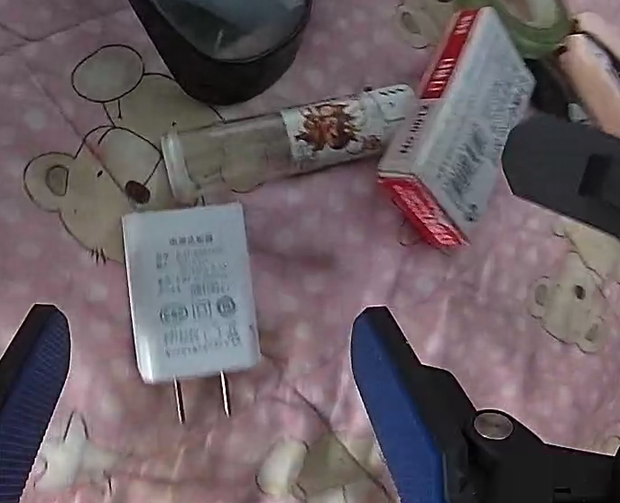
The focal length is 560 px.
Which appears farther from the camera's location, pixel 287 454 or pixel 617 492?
pixel 287 454

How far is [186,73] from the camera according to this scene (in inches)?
5.49

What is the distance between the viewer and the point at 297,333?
163 millimetres

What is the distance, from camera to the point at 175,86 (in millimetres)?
147

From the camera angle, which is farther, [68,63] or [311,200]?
[311,200]

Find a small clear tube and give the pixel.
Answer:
(282, 141)

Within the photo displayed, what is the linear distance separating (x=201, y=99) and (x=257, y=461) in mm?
108

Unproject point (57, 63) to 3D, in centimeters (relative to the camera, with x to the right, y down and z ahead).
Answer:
(-6.9, -5.1, 13.4)

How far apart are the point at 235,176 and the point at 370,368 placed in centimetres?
7.0

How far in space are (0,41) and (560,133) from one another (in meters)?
0.143

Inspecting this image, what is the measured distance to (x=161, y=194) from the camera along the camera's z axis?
14.6 centimetres

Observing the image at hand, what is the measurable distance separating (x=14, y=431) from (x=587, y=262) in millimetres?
216

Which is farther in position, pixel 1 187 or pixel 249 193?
pixel 249 193

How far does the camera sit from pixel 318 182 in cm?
16.5

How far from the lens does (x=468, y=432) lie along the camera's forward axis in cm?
8.3

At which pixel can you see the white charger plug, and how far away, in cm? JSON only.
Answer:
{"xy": [192, 296], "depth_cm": 13.3}

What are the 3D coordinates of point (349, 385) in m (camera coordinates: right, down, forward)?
(0.013, 0.042, 0.171)

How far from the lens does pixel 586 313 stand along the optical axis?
0.708 ft

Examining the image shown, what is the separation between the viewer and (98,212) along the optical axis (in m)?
0.140
